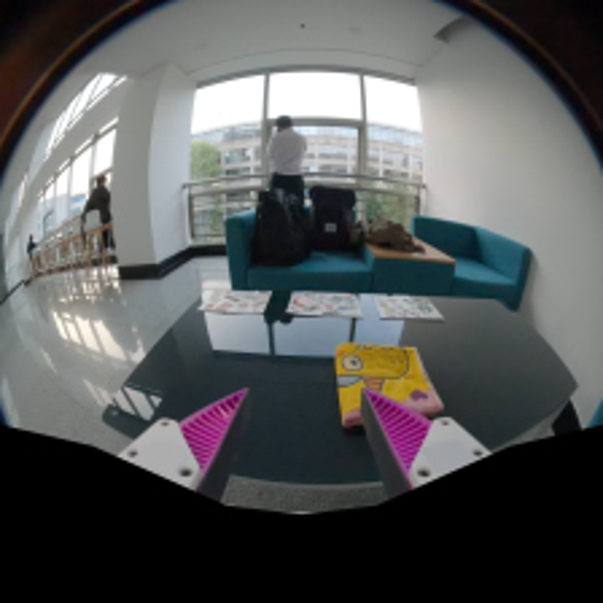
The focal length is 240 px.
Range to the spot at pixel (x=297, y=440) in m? 0.31 metres
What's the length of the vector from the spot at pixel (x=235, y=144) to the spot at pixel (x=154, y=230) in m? 1.57 metres
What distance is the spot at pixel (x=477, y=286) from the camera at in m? 1.01 metres
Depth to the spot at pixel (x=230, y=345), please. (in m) 0.52 metres
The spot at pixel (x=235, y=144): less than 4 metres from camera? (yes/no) yes
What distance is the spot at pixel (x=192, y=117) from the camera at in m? 2.29 metres
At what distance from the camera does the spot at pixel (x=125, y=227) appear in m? 2.19 metres
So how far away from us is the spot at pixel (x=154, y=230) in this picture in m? 2.26 metres
